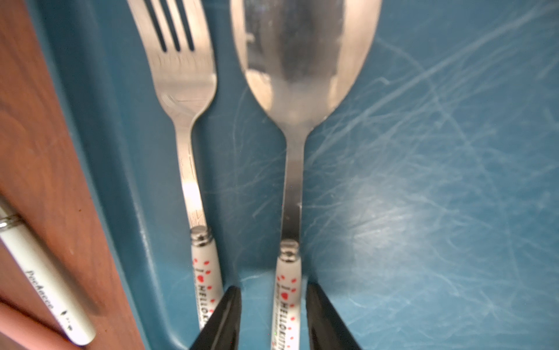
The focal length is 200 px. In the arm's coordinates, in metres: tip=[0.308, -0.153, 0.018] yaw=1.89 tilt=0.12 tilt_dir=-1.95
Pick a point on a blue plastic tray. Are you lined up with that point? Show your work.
Blue plastic tray: at (423, 212)
Where the gripper would land: (277, 287)
Error right in the image ≈ 0.057 m
Error up in the image ≈ 0.042 m
Image right, in the arm's axes = (cos(yaw), sin(yaw)) = (cos(1.89), sin(1.89)) = (-0.314, 0.949)
Image up, in the arm's axes = (-sin(yaw), cos(yaw)) = (-0.949, -0.314)
Move = error right × image right + error up × image up = 0.057 × (-0.314, 0.949) + 0.042 × (-0.949, -0.314) = (-0.058, 0.041) m
New position = tip + move = (0.308, -0.153) + (-0.058, 0.041) = (0.250, -0.112) m
Length of the move = √((-0.058)² + 0.041²) = 0.071 m
Lined up (within 0.02 m)? 0.071 ≥ 0.02, so no
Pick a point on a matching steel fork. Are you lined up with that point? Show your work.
Matching steel fork: at (182, 76)
Where the gripper would land: (277, 287)
Error right in the image ≈ -0.030 m
Error up in the image ≈ 0.087 m
Image right, in the arm's axes = (cos(yaw), sin(yaw)) = (cos(1.89), sin(1.89)) = (-0.314, 0.949)
Image up, in the arm's axes = (-sin(yaw), cos(yaw)) = (-0.949, -0.314)
Move = error right × image right + error up × image up = -0.030 × (-0.314, 0.949) + 0.087 × (-0.949, -0.314) = (-0.073, -0.056) m
New position = tip + move = (0.308, -0.153) + (-0.073, -0.056) = (0.235, -0.209) m
Length of the move = √((-0.073)² + (-0.056)²) = 0.092 m
Lined up (within 0.02 m)? 0.092 ≥ 0.02, so no
